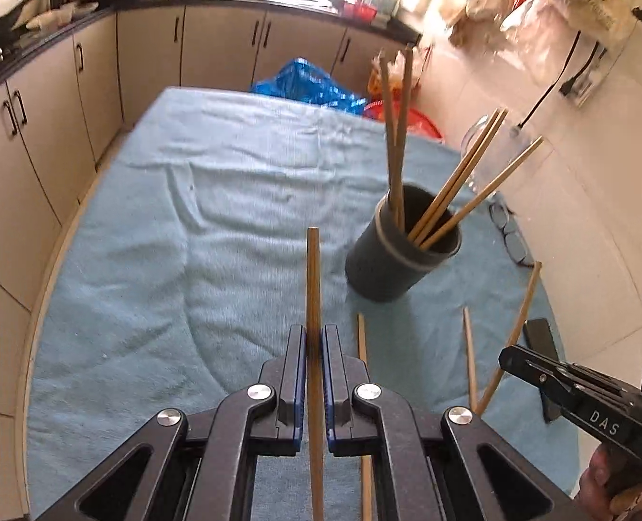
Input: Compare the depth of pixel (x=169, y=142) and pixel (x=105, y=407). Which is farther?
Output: pixel (x=169, y=142)
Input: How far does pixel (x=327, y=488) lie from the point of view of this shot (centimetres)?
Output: 18.7
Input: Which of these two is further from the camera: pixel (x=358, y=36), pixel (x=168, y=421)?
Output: pixel (x=358, y=36)
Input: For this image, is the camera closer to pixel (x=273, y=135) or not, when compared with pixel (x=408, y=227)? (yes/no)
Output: no
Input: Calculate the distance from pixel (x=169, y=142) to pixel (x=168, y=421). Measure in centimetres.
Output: 38.2
